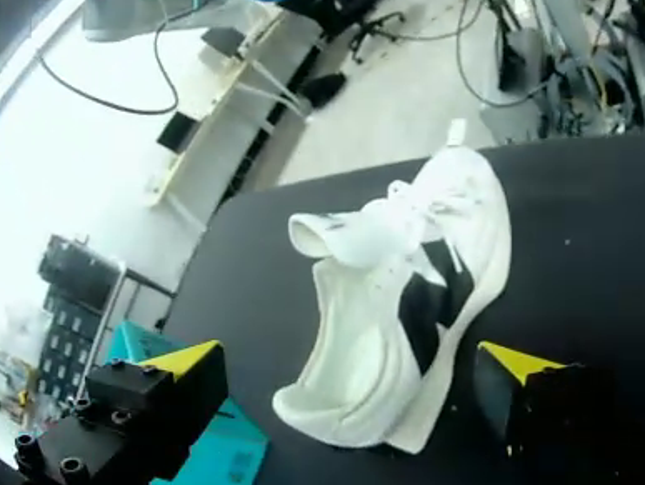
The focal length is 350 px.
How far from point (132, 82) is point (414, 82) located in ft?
8.072

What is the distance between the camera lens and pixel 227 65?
316.4 centimetres

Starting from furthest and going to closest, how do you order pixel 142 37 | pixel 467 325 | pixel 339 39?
pixel 339 39 > pixel 142 37 > pixel 467 325

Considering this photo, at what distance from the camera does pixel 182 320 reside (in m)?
0.789

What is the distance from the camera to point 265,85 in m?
3.351

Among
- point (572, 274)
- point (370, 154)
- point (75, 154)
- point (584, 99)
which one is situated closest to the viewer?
point (572, 274)

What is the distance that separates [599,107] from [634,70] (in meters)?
0.178

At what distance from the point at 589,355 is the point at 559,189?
0.506ft

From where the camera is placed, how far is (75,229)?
244.8 centimetres

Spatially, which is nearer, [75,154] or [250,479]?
[250,479]

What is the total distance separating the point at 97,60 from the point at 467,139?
3122mm

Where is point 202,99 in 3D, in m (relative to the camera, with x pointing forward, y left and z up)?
(3.061, 1.185, 1.353)

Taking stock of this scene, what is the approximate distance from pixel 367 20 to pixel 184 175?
248.4cm

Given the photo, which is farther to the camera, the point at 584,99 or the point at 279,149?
the point at 279,149

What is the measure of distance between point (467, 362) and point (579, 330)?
0.096 m

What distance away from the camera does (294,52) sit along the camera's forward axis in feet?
12.134

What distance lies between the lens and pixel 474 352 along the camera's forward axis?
0.862 ft

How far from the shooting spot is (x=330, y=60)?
3.456 metres

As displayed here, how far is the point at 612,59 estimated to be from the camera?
0.686m

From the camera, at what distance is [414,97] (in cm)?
195.1

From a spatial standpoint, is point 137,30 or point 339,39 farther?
point 339,39

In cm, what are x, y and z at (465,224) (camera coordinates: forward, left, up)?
(26.5, -11.4, 1.4)

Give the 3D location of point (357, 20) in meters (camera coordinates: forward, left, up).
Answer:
(2.696, -0.281, 1.980)
